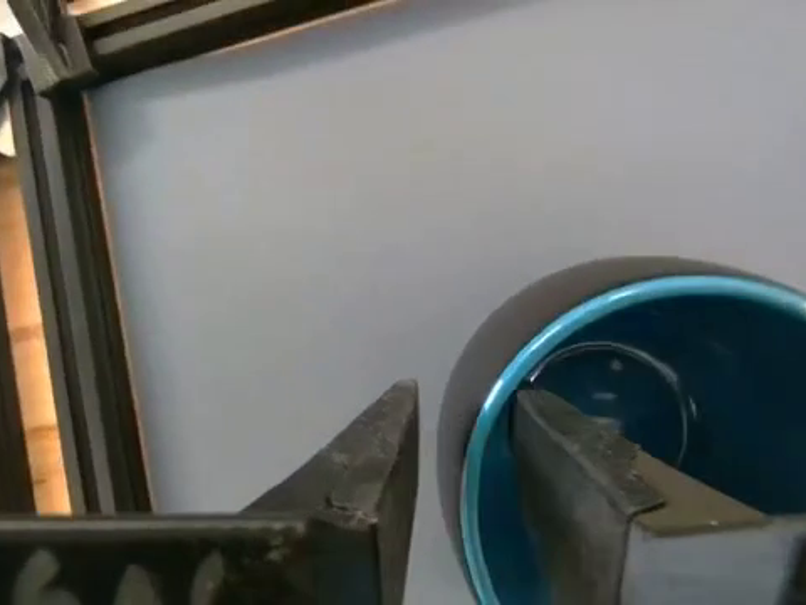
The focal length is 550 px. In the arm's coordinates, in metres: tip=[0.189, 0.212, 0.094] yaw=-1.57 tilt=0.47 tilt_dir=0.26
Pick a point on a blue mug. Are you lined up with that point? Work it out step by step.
Blue mug: at (679, 419)
Going straight down, the gripper lands at: (475, 383)
Gap right in the picture ≈ 0.064 m
Gap up in the picture ≈ -0.010 m
Picture right, in the arm's axes = (cos(yaw), sin(yaw)) = (cos(-1.57), sin(-1.57)) = (0.001, -1.000)
Picture up, in the arm's axes = (-sin(yaw), cos(yaw)) = (1.000, 0.001)
Move = gap right * picture right + gap up * picture up = 0.064 * (0.001, -1.000) + (-0.010) * (1.000, 0.001) = (-0.010, -0.064) m
New position = tip + move = (0.189, 0.212) + (-0.010, -0.064) = (0.179, 0.148) m
Distance to move = sqrt((-0.010)^2 + (-0.064)^2) = 0.065 m
Lined up (within 0.02 m)? 0.065 >= 0.02, so no
